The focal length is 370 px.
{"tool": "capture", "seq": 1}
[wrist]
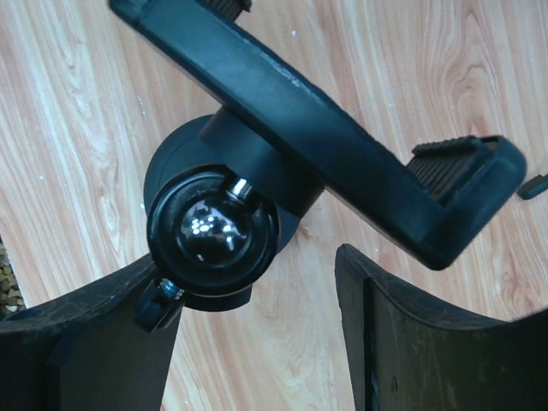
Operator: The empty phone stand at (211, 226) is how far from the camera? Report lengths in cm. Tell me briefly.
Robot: Maybe 9.3cm.
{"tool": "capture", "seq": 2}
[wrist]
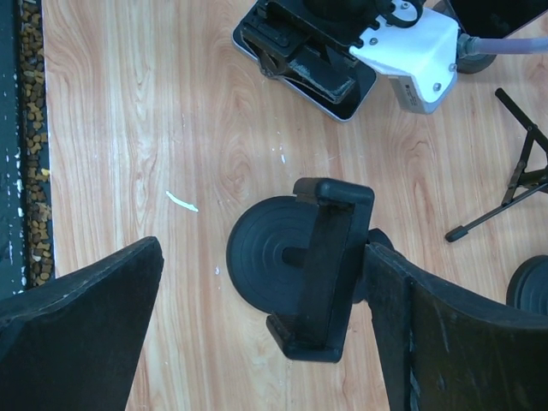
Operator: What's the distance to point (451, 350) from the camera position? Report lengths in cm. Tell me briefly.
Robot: It's about 7.4cm away.
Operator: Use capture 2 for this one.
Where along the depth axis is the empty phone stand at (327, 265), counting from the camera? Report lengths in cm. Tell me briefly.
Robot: It's 15.4cm away.
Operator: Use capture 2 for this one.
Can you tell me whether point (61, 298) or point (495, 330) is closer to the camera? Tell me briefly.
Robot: Closer: point (495, 330)
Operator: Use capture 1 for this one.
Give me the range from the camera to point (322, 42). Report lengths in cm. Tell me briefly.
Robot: Close to 26.7cm.
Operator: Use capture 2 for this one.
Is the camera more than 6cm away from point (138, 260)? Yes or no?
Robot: yes
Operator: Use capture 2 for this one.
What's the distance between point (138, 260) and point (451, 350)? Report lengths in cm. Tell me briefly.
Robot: Around 9.7cm.
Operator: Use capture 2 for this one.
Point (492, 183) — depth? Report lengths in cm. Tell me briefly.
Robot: Its depth is about 41.4cm.
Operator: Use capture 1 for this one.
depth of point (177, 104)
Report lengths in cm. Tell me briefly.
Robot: Maybe 26.0cm.
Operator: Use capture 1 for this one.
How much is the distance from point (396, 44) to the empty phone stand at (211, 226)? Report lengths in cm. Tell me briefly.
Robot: Somewhere around 24.4cm.
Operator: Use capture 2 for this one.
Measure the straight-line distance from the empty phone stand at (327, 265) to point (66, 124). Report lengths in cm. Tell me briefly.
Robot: Looks like 28.8cm.
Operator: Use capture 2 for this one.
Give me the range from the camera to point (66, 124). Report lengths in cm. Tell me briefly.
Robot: 32.7cm, roughly.
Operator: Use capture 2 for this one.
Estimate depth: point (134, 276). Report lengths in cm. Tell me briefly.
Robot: 12.1cm.
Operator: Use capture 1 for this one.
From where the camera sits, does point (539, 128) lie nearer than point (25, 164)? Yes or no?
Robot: no
